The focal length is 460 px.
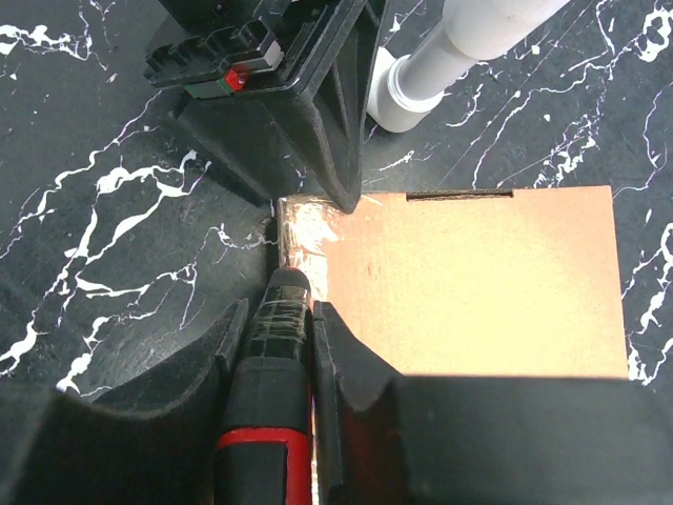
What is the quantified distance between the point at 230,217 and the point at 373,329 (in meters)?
0.113

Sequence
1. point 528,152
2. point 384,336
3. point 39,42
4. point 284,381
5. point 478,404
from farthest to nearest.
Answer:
point 528,152 > point 39,42 > point 384,336 > point 284,381 > point 478,404

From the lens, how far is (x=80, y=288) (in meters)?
0.259

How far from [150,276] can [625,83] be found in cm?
35.6

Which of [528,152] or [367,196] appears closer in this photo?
[367,196]

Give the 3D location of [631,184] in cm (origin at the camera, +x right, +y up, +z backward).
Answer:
(21.0, 4.8, -33.9)

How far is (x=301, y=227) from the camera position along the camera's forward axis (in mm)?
232

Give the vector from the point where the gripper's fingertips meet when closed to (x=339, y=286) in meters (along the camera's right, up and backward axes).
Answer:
(0.019, 0.002, -0.086)

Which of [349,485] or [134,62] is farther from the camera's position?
[134,62]

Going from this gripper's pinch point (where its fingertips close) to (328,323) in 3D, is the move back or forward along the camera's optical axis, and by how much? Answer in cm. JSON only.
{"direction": "back", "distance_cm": 3.0}

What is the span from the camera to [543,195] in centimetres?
25.2

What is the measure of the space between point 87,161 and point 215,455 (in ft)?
0.787

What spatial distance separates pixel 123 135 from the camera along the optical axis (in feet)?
0.884

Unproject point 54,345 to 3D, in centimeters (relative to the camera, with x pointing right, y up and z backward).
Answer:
(-16.6, -5.5, -25.4)

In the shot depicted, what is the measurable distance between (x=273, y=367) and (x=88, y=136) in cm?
23.4

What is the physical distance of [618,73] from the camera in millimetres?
343

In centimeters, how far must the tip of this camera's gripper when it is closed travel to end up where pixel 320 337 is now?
4.2

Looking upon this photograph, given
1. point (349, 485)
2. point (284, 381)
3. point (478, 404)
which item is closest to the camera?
point (478, 404)

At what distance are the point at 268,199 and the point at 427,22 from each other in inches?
6.49

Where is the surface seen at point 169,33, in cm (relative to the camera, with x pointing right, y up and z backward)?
(-7.2, 9.5, -19.2)

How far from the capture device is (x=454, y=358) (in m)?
0.241

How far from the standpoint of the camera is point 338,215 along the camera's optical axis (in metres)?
0.237

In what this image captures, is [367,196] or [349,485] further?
[367,196]

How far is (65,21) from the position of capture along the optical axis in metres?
0.266

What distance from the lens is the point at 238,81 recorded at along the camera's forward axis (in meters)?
0.168

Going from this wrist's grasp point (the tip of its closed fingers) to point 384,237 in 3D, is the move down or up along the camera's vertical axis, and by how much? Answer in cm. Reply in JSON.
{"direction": "up", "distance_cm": 2.7}
